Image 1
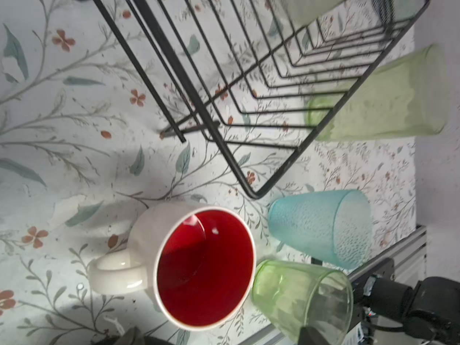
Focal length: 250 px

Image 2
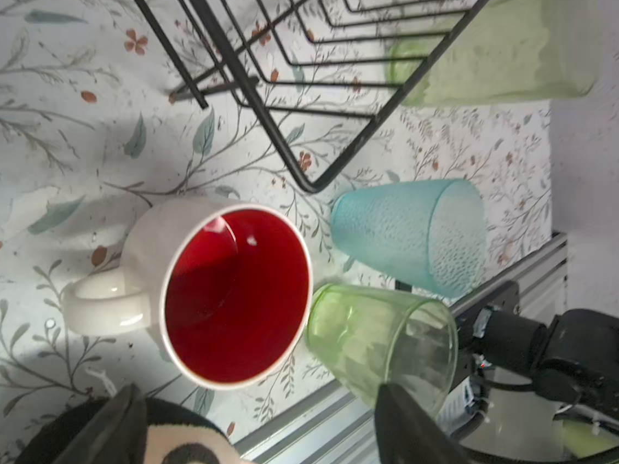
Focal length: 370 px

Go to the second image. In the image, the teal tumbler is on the right.
